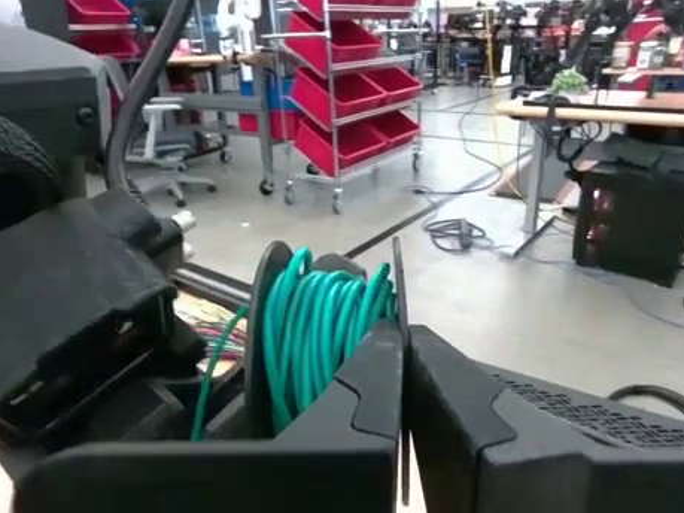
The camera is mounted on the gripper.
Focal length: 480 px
Please tell me the depth of point 137,342 as seen from the camera.
A) 27cm
B) 7cm
C) 14cm
D) 55cm
C
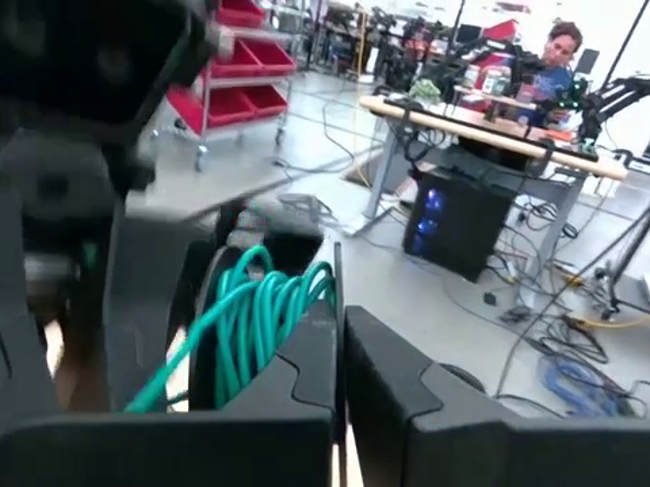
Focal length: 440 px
Please tell me the depth of point 243,77 as seen from the camera.
A) 194cm
B) 310cm
B
